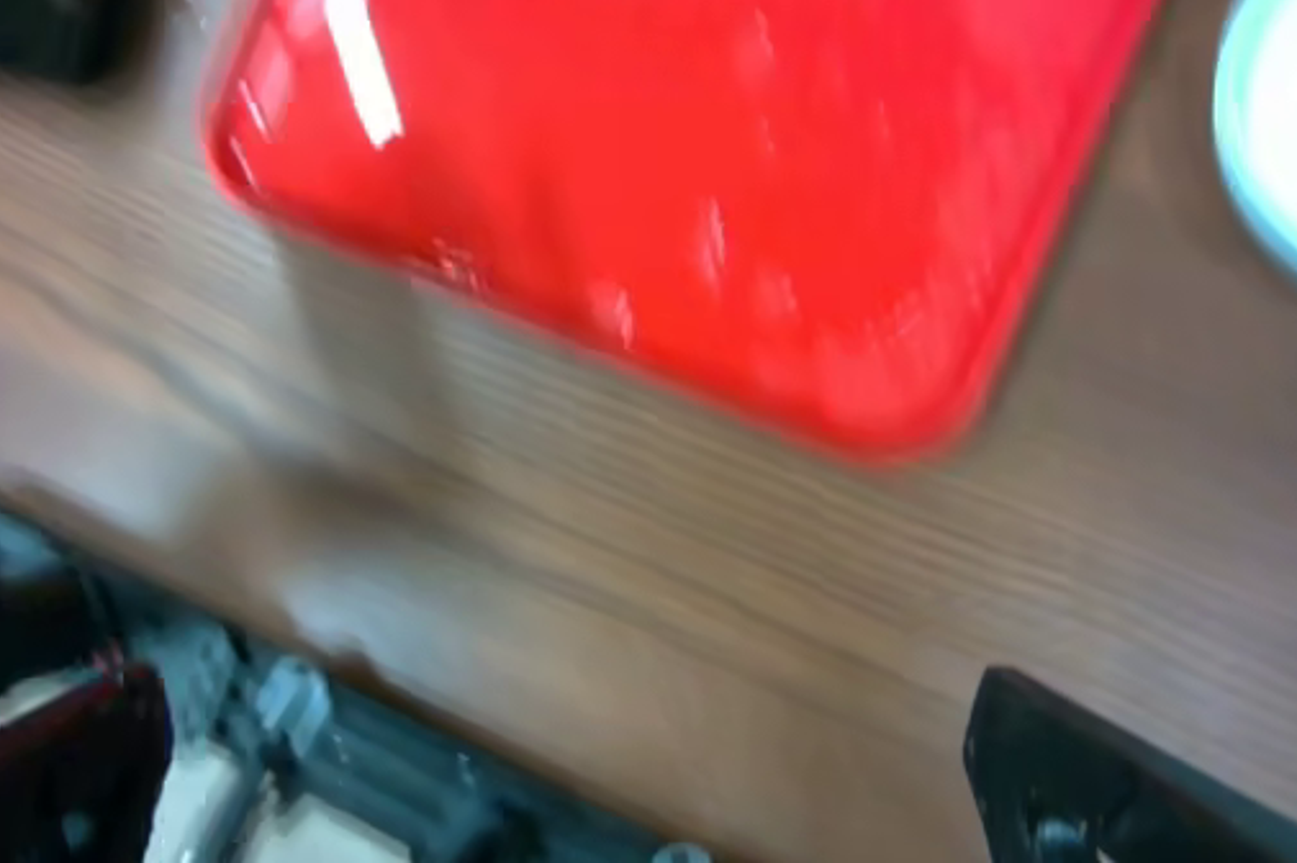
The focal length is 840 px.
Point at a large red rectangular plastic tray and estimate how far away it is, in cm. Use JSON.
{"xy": [715, 145], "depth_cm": 39.7}
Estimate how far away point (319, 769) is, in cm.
40.6
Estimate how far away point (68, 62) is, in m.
0.43
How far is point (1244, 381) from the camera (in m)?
0.35
